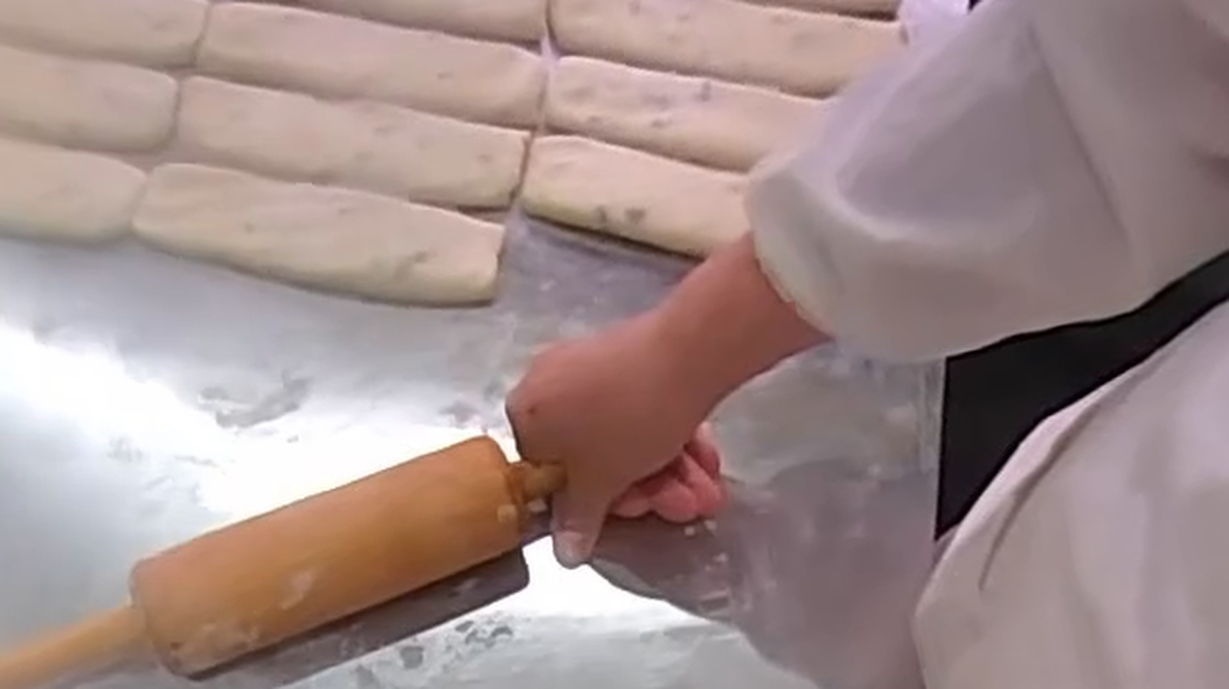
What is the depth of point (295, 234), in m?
0.623
